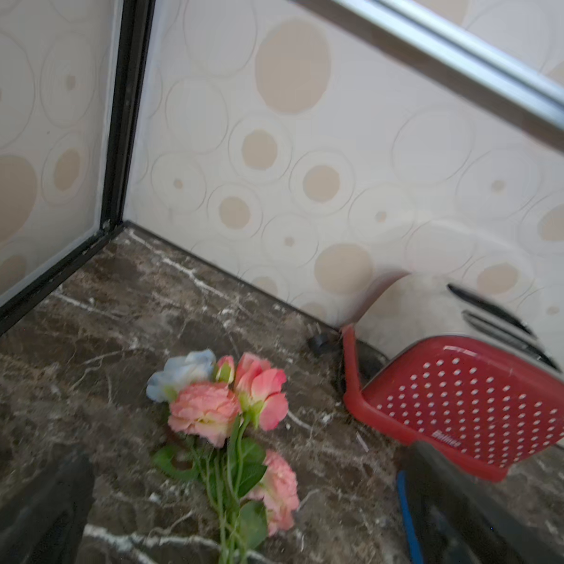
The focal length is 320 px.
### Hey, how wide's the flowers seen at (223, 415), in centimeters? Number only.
6.3

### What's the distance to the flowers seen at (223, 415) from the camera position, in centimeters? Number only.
32.1

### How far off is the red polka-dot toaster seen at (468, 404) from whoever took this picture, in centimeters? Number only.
40.5

